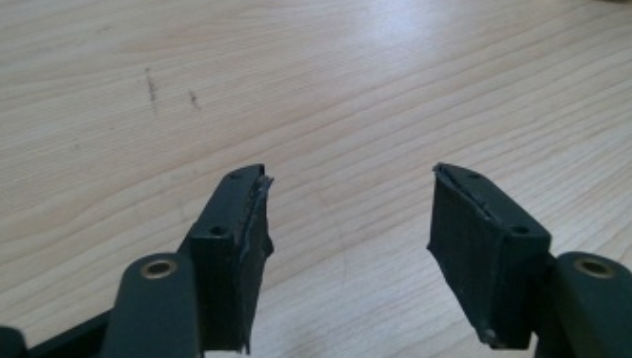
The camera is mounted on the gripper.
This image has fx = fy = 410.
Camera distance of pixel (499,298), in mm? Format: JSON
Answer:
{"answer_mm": 76}
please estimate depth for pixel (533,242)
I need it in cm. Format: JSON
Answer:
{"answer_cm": 7.2}
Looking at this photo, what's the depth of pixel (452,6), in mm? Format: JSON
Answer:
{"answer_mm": 258}
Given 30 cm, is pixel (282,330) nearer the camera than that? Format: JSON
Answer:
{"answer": true}
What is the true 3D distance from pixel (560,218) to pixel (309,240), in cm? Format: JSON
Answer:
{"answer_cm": 10.4}
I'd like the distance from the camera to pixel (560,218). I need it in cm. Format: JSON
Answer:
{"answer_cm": 17.2}
